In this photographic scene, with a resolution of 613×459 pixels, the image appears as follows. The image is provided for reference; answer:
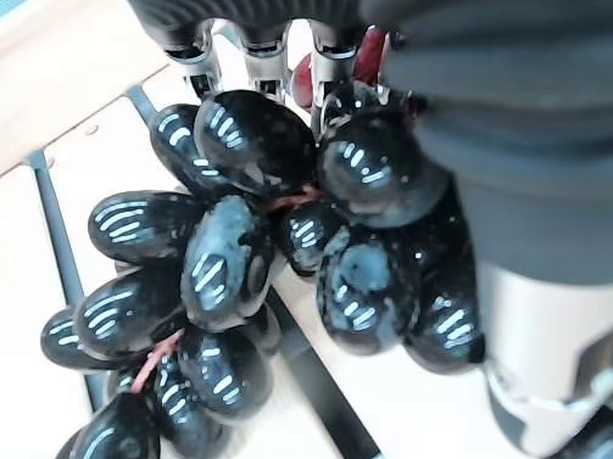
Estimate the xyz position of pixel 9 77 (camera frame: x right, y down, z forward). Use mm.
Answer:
(-170, -87, 227)

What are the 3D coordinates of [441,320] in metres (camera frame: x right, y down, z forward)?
(0.028, 0.019, 0.078)

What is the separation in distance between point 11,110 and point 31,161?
3.1 centimetres

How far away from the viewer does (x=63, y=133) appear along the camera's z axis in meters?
0.255

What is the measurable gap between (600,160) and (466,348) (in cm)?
5.0

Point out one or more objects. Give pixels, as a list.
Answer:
- black grapes (243, 263)

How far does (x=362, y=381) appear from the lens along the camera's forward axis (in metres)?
0.128

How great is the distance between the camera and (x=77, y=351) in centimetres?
10.2

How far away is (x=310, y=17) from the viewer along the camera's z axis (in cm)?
6.6

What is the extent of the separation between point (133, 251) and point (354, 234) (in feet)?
0.186

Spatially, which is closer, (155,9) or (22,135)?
(155,9)

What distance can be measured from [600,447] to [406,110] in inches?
2.88

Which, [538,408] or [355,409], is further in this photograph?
[355,409]

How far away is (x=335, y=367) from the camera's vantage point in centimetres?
13.3

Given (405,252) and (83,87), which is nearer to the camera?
(405,252)

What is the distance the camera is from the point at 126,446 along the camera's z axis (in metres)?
0.086

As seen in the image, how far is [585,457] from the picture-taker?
6.8 cm

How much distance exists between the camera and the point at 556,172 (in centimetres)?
4.0
